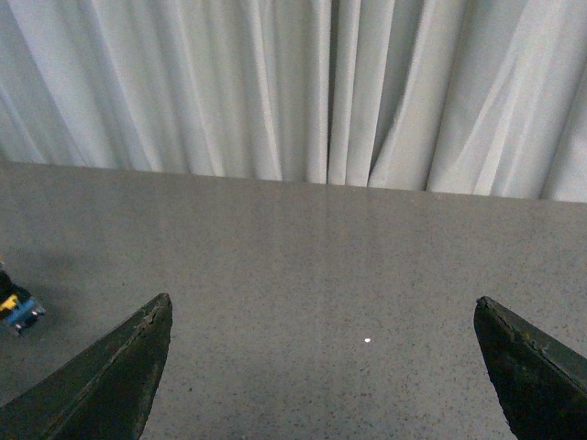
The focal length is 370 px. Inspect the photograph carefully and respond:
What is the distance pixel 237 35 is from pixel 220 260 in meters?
0.370

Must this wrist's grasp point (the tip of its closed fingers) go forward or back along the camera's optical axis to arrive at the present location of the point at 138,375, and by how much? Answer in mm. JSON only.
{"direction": "back", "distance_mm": 20}

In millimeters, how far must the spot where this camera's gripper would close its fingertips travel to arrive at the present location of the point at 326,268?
376

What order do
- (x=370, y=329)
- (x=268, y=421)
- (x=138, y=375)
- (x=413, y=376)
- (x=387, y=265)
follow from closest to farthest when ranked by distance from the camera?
(x=138, y=375), (x=268, y=421), (x=413, y=376), (x=370, y=329), (x=387, y=265)

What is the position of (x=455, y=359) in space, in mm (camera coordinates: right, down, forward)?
(156, 131, 350)

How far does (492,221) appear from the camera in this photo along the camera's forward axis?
1.825ft

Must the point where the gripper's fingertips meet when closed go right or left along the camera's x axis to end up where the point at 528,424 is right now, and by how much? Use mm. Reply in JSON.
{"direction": "right", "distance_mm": 43}

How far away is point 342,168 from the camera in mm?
658

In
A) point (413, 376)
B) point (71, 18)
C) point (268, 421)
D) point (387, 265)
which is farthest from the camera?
point (71, 18)

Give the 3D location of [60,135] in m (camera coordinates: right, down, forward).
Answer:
(-0.486, -0.186, 0.755)

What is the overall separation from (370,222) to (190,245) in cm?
27.2

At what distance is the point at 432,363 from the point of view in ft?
1.138

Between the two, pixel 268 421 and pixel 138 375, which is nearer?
pixel 138 375

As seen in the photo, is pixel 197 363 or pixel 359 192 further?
pixel 359 192

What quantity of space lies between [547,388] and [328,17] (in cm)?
56.0

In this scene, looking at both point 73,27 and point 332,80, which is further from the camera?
point 73,27

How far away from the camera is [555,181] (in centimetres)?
58.3

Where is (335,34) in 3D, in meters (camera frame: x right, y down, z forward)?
(0.062, -0.286, 0.545)

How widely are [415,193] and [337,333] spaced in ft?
1.137

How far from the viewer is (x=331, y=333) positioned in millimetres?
383

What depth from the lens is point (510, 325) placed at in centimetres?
8.4

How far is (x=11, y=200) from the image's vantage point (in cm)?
66.0

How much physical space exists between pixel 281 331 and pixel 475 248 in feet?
0.977

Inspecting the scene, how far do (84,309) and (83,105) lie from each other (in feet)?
1.561

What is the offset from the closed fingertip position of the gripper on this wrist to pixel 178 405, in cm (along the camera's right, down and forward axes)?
(-10.9, 13.6, 21.7)

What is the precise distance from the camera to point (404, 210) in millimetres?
592

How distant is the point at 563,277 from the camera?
44.6 cm
